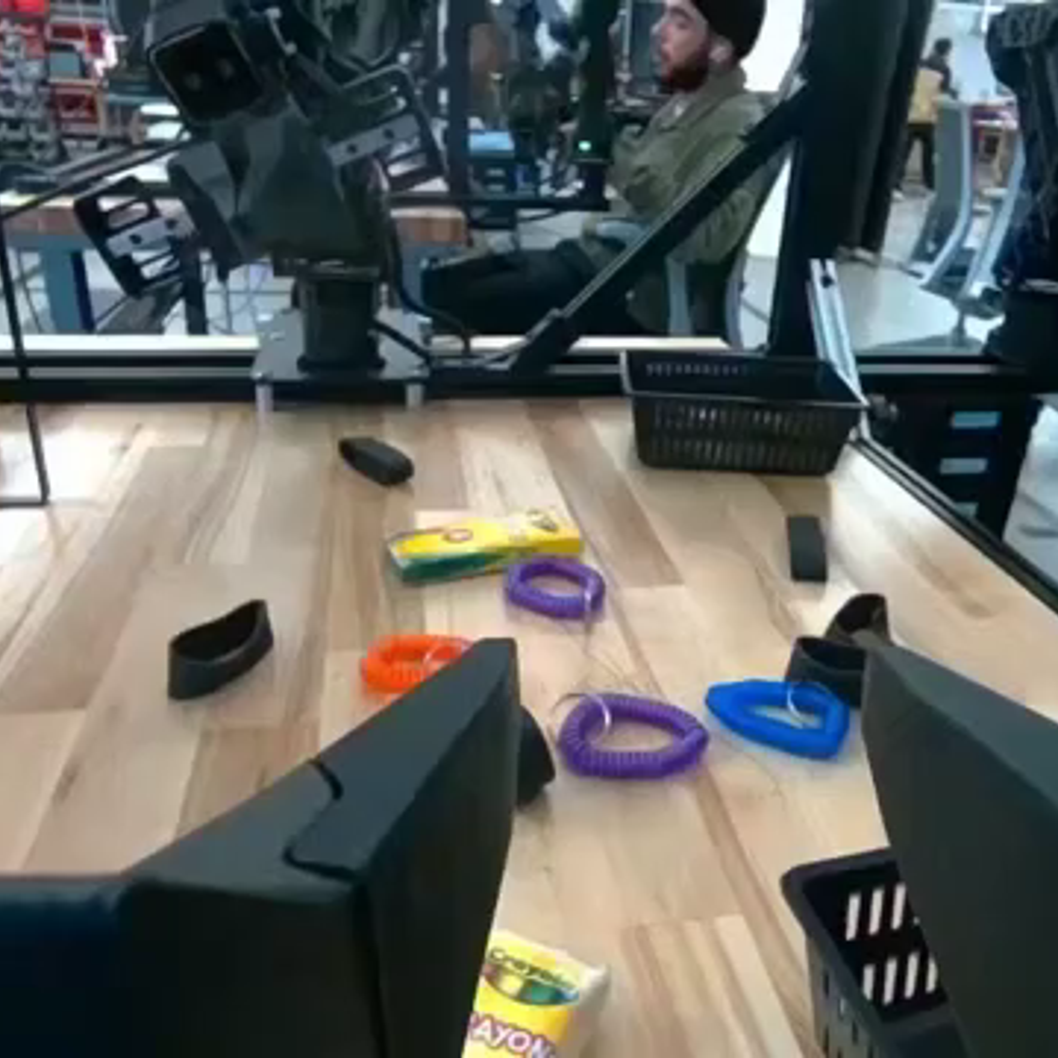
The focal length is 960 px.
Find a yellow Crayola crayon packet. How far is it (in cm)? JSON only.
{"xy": [462, 548], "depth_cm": 48.5}
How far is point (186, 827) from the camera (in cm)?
31.9
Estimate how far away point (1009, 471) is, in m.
0.86
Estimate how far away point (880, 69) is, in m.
0.71
